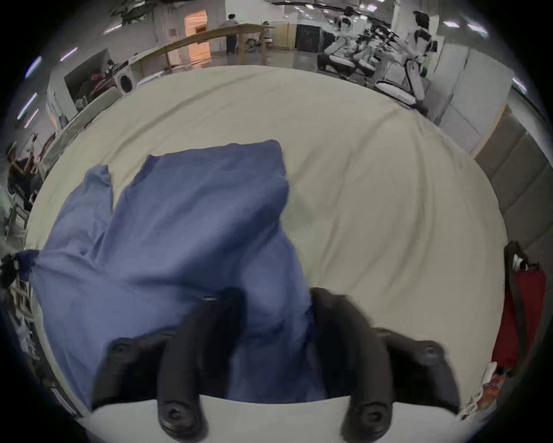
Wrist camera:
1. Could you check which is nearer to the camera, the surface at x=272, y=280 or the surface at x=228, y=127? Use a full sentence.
Between the surface at x=272, y=280 and the surface at x=228, y=127, the one more in the foreground is the surface at x=272, y=280.
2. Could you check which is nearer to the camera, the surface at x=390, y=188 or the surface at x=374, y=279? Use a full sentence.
Between the surface at x=390, y=188 and the surface at x=374, y=279, the one more in the foreground is the surface at x=374, y=279.
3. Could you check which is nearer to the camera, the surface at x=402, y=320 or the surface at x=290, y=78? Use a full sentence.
Between the surface at x=402, y=320 and the surface at x=290, y=78, the one more in the foreground is the surface at x=402, y=320.
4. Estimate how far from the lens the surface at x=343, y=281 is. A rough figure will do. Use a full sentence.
The surface at x=343, y=281 has a depth from the camera of 11 centimeters.
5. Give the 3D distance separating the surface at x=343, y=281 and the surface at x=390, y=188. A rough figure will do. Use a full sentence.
The surface at x=343, y=281 and the surface at x=390, y=188 are 12 centimeters apart.
